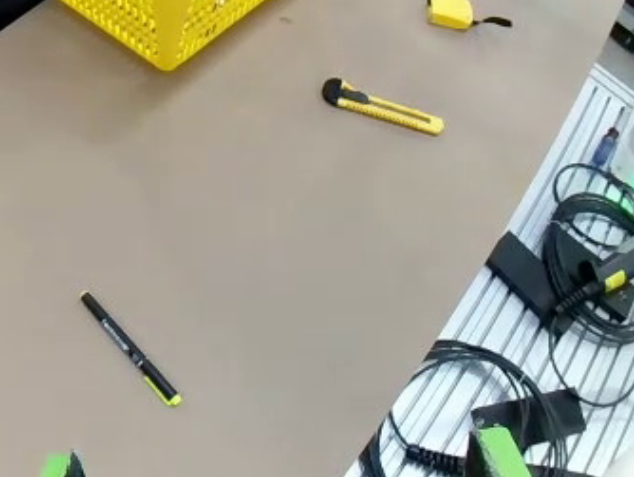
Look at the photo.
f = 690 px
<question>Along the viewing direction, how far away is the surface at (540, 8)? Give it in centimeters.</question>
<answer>About 96.3 cm from the camera.</answer>
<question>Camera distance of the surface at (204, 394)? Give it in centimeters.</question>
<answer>Depth: 59.0 cm.</answer>
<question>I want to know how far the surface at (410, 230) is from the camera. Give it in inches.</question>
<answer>About 28.3 in from the camera.</answer>
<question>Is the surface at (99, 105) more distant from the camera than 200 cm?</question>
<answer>No.</answer>
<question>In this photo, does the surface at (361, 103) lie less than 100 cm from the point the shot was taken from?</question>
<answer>Yes.</answer>
